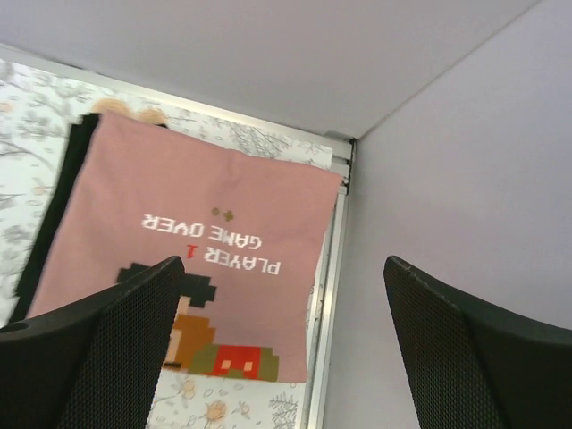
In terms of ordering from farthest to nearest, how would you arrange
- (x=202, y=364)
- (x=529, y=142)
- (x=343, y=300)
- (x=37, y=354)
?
(x=343, y=300) → (x=202, y=364) → (x=529, y=142) → (x=37, y=354)

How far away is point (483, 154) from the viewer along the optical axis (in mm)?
258

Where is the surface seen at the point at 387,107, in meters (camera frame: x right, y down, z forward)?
(0.110, -0.120, 0.380)

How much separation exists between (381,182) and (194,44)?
236 mm

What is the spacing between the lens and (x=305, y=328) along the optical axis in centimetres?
36.1

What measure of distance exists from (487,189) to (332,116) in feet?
0.695

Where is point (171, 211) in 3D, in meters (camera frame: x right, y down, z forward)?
(-0.110, -0.007, 0.334)

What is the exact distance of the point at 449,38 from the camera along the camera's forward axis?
0.272 metres

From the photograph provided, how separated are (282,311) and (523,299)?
211 mm

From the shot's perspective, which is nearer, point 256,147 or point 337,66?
point 337,66

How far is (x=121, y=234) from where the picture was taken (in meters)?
0.321

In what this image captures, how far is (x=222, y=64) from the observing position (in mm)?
341

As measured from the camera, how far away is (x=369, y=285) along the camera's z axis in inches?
14.72

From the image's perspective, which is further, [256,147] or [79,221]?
[256,147]

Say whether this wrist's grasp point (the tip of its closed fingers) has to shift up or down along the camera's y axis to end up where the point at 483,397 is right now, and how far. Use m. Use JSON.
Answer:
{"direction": "down", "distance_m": 0.019}

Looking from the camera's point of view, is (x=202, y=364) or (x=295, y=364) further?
(x=295, y=364)

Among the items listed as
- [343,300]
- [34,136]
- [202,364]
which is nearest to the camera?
[202,364]

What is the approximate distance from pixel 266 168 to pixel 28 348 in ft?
1.034

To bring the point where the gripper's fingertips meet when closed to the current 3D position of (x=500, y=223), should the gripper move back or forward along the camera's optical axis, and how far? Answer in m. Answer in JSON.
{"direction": "forward", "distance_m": 0.083}

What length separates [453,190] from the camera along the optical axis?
0.281 metres

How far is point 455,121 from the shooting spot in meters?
0.293

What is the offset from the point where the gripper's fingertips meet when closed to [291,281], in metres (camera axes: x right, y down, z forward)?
(0.007, 0.046, 0.214)

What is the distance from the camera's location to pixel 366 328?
36.2cm

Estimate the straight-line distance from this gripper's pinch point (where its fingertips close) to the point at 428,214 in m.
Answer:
0.200

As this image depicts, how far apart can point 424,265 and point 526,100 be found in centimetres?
14.3

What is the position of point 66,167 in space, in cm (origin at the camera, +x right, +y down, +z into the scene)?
(-21.6, -5.0, 34.2)

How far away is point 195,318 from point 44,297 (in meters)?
0.133
